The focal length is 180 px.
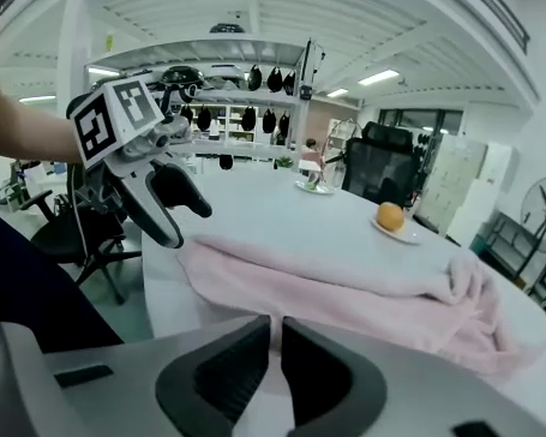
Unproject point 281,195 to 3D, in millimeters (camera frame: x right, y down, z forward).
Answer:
(26, -73, 557)

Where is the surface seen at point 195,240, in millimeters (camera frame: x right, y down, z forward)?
(-140, 39, 309)

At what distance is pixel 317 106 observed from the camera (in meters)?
5.333

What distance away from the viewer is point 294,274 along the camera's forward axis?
0.259m

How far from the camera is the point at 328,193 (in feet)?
2.032

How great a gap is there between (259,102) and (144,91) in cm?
176.5

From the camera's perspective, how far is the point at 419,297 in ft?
0.740

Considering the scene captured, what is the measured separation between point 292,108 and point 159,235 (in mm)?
1870

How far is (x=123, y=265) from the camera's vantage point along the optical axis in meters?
1.180

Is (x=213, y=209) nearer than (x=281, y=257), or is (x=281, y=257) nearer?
(x=281, y=257)

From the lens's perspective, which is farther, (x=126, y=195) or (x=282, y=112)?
(x=282, y=112)

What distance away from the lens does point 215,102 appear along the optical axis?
1.688 meters

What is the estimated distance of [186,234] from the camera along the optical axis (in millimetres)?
322

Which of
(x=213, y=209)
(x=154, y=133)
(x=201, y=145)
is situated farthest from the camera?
(x=201, y=145)

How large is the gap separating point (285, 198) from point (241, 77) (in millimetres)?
1320

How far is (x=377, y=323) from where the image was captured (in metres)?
0.187

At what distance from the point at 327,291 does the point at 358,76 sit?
5.079 metres

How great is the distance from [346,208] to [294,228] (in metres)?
0.232

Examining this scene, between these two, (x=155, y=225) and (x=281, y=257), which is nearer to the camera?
(x=155, y=225)

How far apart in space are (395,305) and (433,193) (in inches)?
147.32

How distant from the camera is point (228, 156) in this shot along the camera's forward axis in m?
1.900

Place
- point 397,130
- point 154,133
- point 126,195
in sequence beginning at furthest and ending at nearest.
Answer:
1. point 397,130
2. point 154,133
3. point 126,195

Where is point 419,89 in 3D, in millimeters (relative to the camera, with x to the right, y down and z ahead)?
(3367, -3076, 3035)
